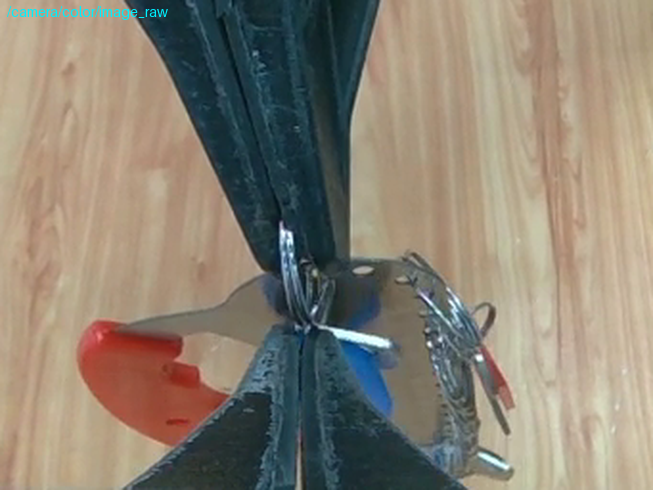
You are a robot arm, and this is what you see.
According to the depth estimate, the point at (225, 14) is 11.5 centimeters from the camera.
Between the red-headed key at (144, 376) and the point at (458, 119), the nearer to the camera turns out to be the red-headed key at (144, 376).
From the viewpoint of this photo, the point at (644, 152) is 43.6 centimeters away.
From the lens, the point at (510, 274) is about 42.8 centimeters away.
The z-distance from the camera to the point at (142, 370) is 16.8 centimeters.
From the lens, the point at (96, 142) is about 52.2 centimeters away.
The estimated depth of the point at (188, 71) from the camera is 11.9 centimeters.
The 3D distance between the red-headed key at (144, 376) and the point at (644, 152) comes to 34.4 centimeters.
